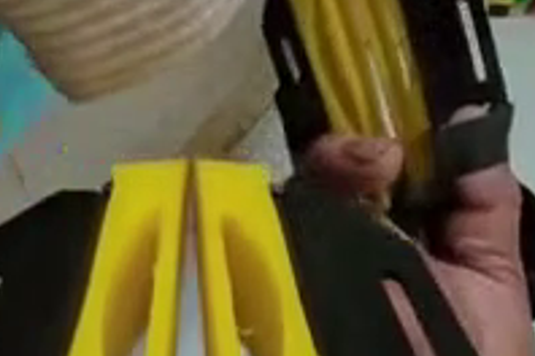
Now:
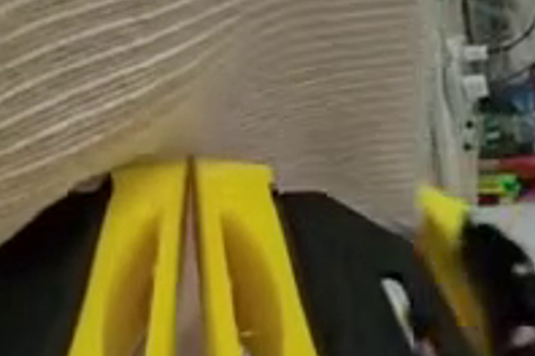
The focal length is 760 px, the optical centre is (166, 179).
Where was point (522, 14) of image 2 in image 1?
out of view
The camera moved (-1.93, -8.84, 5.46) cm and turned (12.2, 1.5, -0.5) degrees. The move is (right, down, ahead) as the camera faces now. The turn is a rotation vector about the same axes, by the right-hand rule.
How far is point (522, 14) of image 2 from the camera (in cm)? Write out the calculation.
In image 1: out of view, so can't triangulate
Depth by eye ~ 185.9 cm
